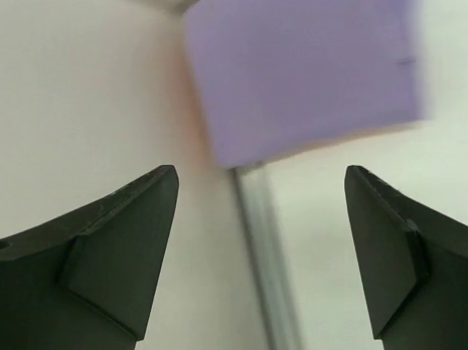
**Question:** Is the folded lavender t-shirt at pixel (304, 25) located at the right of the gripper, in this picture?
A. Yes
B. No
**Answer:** A. Yes

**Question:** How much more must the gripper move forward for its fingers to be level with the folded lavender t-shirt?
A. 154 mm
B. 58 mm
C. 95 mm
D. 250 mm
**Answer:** D. 250 mm

